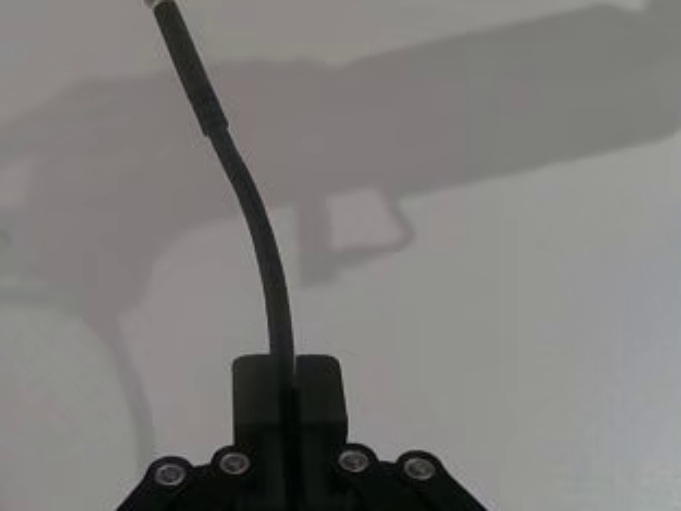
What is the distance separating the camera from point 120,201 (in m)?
0.292

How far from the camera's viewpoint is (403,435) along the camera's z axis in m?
0.248

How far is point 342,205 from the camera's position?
0.288 metres

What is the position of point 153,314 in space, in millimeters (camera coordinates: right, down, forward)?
(-60, 19, 269)

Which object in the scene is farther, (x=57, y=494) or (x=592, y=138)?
(x=592, y=138)

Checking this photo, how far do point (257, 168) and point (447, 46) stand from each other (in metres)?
0.086

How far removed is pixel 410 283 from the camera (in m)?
0.273

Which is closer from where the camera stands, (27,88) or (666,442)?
(666,442)

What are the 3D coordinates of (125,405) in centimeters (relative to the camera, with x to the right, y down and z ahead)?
(-6.5, 4.6, 25.3)

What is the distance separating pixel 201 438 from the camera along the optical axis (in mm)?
248

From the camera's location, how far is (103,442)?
247 millimetres

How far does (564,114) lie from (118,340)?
170mm

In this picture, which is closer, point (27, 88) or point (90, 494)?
point (90, 494)

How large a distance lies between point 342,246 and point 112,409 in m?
0.090

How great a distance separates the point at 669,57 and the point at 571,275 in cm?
9.9

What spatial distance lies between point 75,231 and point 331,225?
0.087 meters

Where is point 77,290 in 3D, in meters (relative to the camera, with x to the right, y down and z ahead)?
(-0.086, 0.011, 0.274)

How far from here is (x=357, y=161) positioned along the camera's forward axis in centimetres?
29.7

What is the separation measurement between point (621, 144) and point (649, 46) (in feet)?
0.152

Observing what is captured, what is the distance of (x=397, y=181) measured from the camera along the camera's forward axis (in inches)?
11.54

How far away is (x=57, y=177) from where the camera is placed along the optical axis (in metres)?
0.298
